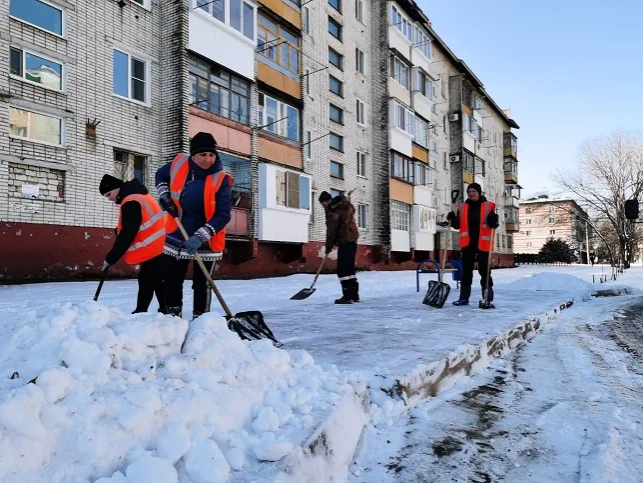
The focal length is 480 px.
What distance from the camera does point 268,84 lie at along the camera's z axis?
17578 millimetres

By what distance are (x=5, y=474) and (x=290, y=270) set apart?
56.3ft

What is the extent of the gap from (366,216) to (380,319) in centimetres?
1866

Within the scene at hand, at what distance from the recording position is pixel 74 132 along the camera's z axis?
40.6ft

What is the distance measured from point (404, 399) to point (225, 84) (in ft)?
48.0

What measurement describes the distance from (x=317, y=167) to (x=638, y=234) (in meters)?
43.1

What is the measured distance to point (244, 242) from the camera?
16.2 m

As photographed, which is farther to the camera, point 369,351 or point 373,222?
point 373,222

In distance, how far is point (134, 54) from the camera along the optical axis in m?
13.8

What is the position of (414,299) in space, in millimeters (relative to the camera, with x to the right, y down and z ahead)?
(1653, 1025, 8578)

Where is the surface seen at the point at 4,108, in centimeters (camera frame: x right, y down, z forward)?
(-724, -303, 1106)

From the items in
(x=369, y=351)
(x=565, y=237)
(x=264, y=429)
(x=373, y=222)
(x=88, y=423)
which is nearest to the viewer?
(x=88, y=423)

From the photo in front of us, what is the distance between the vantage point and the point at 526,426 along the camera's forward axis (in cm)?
259

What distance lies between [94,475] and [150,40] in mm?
14994

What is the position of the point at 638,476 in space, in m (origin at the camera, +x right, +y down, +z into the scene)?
(1.30, 0.96, 1.99)

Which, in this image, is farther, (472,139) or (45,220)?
(472,139)

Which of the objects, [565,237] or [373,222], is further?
[565,237]

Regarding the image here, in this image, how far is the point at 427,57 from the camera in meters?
29.8

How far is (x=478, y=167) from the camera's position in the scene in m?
40.3

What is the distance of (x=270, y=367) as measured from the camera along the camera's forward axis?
249 centimetres

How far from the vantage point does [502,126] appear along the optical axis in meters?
49.0

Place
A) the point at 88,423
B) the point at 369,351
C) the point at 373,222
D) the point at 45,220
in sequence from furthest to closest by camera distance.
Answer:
the point at 373,222
the point at 45,220
the point at 369,351
the point at 88,423

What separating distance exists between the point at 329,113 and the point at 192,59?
876 cm
